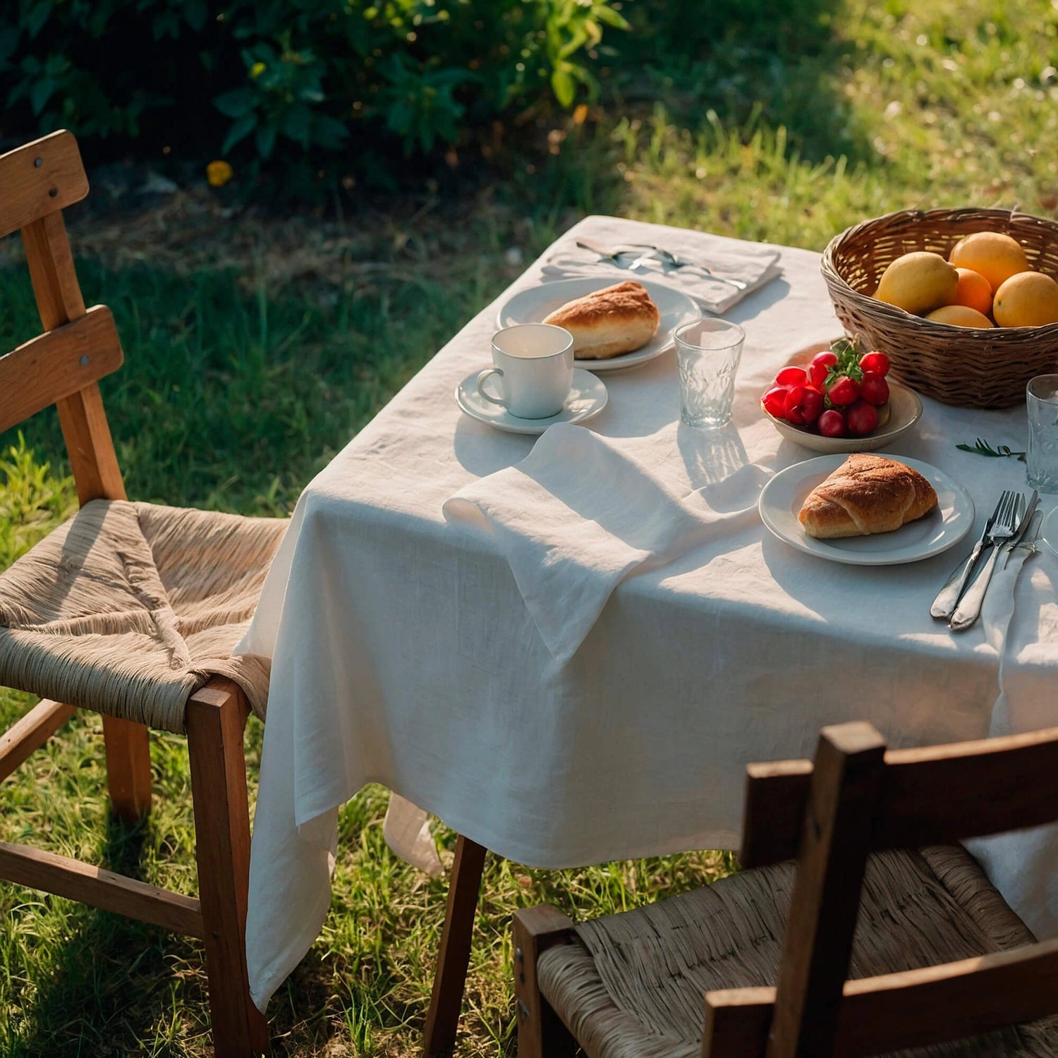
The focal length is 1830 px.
How far away from the viewer does the crusty bread roll at (865,499) sit? Measure in feet. Just the number. 5.7
How far away from the viewer does the white plate at (876,544) sit? Measure in feet. Just the number. 5.8
How far away from the viewer does the saucer at (503,419) sit? Measure in feet. Just the number. 6.4
How far away from the viewer does the folded linen cloth at (592,525) sit? Measure in feet. Just the number. 5.9
How far away from the viewer does the small white bowl at (873,440) sit? Measure in feet. Just the number. 6.2
How far away from the viewer does the cutlery on tablecloth at (653,253) sit? Measure in feet. Just the number. 7.7
The small white bowl at (873,440): how long? Measure in feet. Just the number. 0.5
